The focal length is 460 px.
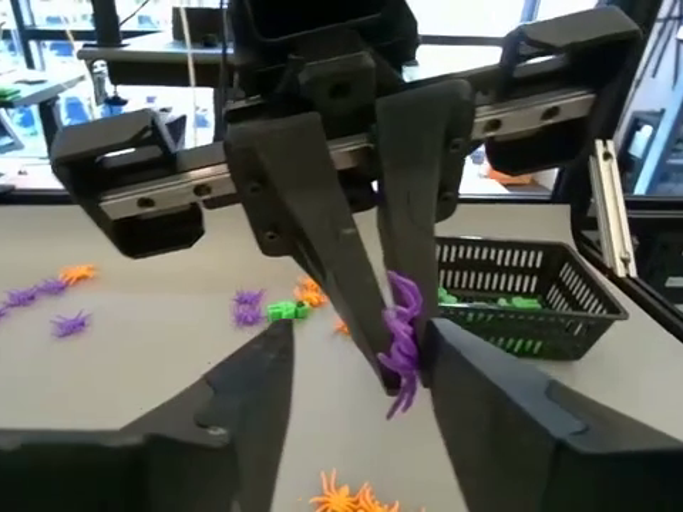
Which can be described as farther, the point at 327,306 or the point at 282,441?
the point at 327,306

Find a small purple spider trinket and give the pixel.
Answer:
(406, 320)

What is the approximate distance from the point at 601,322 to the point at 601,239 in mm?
219

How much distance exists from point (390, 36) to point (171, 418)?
137mm

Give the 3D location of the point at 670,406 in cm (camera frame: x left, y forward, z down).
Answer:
(-22.6, 33.2, 10.4)

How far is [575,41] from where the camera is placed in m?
0.146

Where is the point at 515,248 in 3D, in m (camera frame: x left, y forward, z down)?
(-0.155, 0.425, -0.007)

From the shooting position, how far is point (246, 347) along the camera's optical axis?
87mm

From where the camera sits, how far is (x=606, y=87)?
0.522ft

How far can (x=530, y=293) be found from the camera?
435 mm

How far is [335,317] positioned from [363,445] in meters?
0.129

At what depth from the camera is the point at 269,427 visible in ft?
0.251

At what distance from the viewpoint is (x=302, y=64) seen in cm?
14.2

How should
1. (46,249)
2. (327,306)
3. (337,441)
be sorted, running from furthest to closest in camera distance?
1. (46,249)
2. (327,306)
3. (337,441)

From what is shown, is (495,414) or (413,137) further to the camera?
(413,137)

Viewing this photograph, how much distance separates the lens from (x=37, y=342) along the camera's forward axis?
336 mm

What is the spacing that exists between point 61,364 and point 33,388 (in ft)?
0.085

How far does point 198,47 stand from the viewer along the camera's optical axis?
869 millimetres
